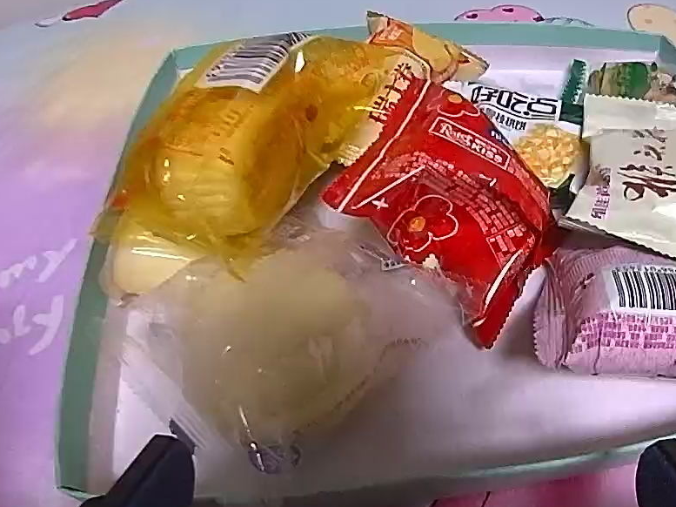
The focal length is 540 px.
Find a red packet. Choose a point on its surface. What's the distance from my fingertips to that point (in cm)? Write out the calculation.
Where the fingertips would meet: pixel (414, 431), depth ~ 12.9 cm
Red packet: pixel (445, 200), depth ~ 16.6 cm
Ahead = object depth - fingertip depth = 16.6 - 12.9 = 3.7 cm
Right of the fingertips ~ 1.0 cm
Down from the fingertips ~ -6.2 cm
Straight-line distance = sqrt(ahead**2 + right**2 + down**2) = sqrt(3.7**2 + 1.0**2 + (-6.2)**2) = 7.3 cm
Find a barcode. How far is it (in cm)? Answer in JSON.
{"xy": [670, 292], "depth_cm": 14.6}
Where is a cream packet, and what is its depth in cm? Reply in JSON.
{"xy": [652, 184], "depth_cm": 16.5}
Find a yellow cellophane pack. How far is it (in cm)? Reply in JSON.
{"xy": [236, 139], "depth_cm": 13.7}
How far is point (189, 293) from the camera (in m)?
0.140
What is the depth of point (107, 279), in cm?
16.8
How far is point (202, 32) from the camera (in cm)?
31.0
